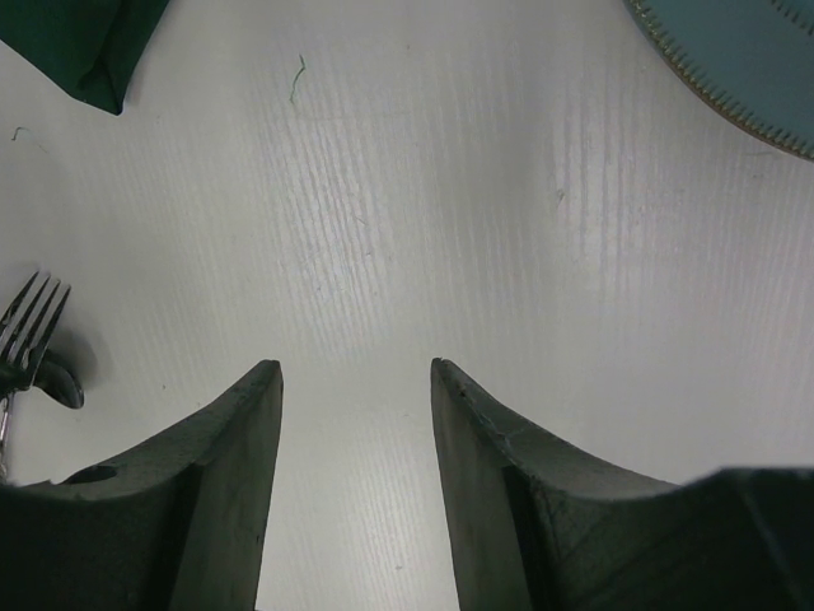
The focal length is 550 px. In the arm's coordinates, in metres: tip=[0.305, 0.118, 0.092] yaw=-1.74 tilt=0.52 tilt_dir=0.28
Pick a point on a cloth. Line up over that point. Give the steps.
Cloth: at (79, 38)
Where the gripper would land: (406, 265)
Error right in the image ≈ -0.108 m
Error up in the image ≈ 0.083 m
Image right, in the arm's axes = (cos(yaw), sin(yaw)) = (cos(-1.74), sin(-1.74)) = (-0.168, -0.986)
Image up, in the arm's axes = (-sin(yaw), cos(yaw)) = (0.986, -0.168)
Move = error right * image right + error up * image up = -0.108 * (-0.168, -0.986) + 0.083 * (0.986, -0.168) = (0.100, 0.093) m
Goal = tip + move = (0.305, 0.118) + (0.100, 0.093) = (0.405, 0.211) m
Length of the move = sqrt(0.100^2 + 0.093^2) = 0.137 m
Already lined up (within 0.02 m)? 0.137 >= 0.02, so no
